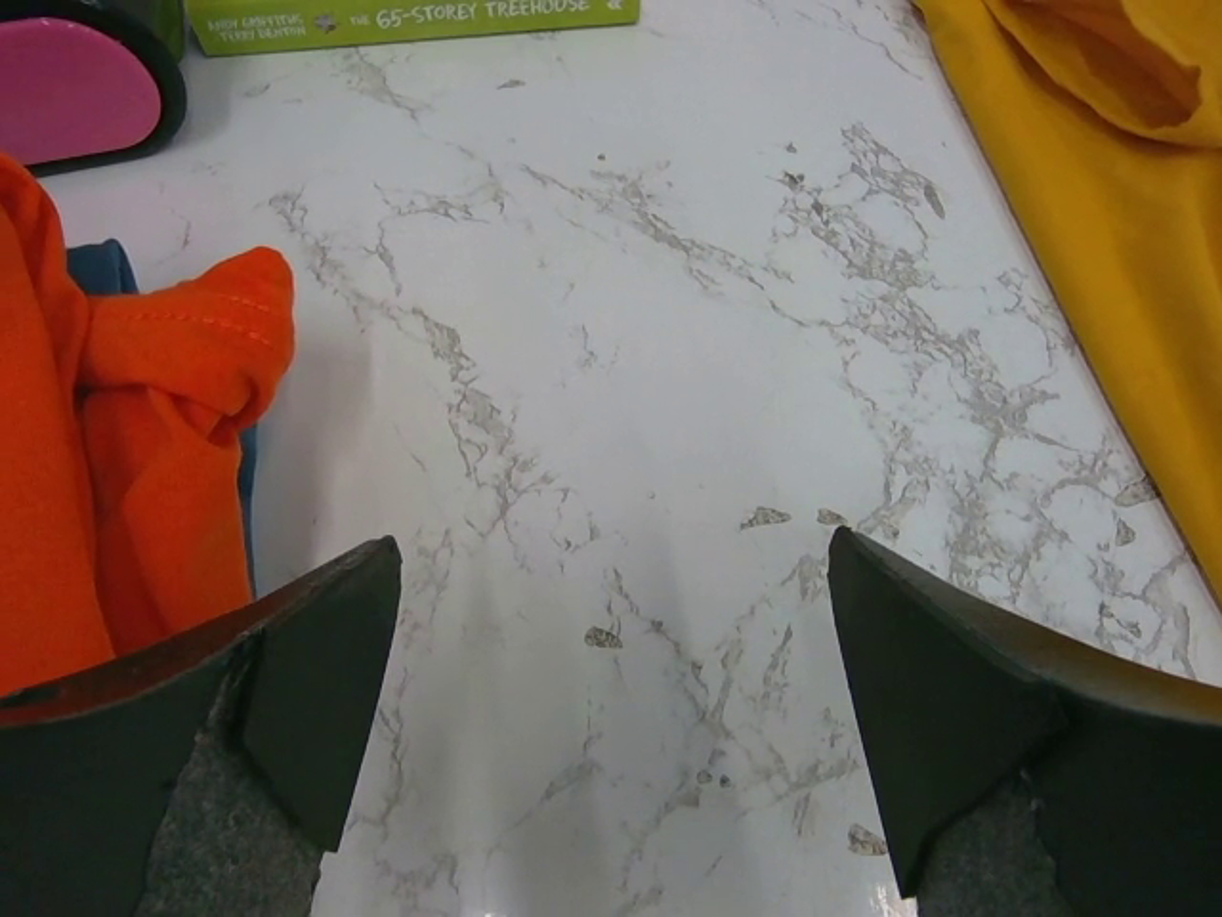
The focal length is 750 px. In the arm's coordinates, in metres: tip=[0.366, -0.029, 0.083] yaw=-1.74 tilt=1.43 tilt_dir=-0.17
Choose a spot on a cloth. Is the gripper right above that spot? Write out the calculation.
Cloth: at (1093, 96)
Going straight down, the gripper lands at: (616, 660)
Offset right in the picture ≈ 0.197 m
Offset up in the picture ≈ 0.229 m
Picture right, in the arm's axes = (cos(yaw), sin(yaw)) = (cos(-1.74), sin(-1.74)) = (-0.168, -0.986)
Picture up, in the arm's axes = (-sin(yaw), cos(yaw)) = (0.986, -0.168)
Move = offset right · picture right + offset up · picture up = 0.197 · (-0.168, -0.986) + 0.229 · (0.986, -0.168) = (0.193, -0.233) m
Goal = tip + move = (0.366, -0.029) + (0.193, -0.233) = (0.559, -0.262) m
Length of the move = √(0.193² + (-0.233)²) = 0.303 m
Lined up (within 0.02 m)? 0.303 ≥ 0.02, so no
